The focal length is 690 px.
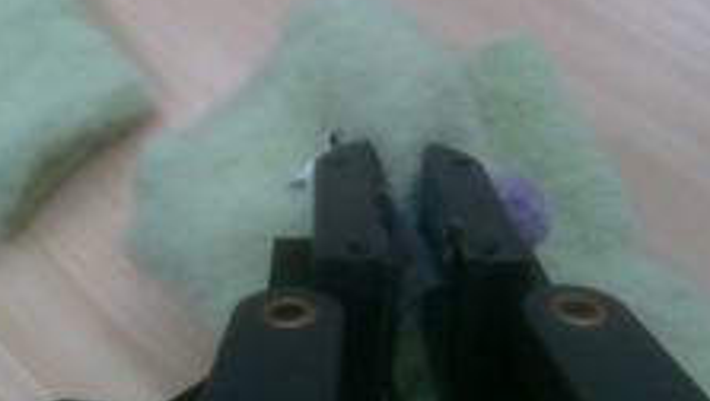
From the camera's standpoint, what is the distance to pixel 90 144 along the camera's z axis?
0.182 metres

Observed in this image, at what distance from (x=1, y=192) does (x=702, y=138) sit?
0.178 m

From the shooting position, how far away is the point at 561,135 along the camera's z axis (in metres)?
0.171

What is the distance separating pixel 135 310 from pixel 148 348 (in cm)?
1.0

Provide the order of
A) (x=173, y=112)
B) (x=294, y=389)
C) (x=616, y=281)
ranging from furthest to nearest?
1. (x=173, y=112)
2. (x=616, y=281)
3. (x=294, y=389)

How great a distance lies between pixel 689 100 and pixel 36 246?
0.176m

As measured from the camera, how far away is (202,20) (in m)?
0.208

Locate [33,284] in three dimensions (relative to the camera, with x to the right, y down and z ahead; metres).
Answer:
(-0.081, 0.021, 0.171)

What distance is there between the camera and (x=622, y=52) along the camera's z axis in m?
0.196

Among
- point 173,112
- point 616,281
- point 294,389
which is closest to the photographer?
point 294,389

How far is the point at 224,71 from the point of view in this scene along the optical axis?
0.199m

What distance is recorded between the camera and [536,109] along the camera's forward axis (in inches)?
6.86

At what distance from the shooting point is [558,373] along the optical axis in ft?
0.209

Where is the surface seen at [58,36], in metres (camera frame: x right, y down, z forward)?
(-0.083, -0.046, 0.186)

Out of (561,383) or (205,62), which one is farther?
(205,62)

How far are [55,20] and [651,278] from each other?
0.167 meters

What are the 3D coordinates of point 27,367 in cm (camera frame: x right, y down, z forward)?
(-7.7, 3.9, 16.2)

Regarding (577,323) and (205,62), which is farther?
(205,62)

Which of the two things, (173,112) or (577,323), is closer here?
(577,323)

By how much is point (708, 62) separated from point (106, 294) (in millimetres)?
172

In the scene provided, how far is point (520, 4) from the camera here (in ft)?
0.673

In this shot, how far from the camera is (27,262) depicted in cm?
17.4

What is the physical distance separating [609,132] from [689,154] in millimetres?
20
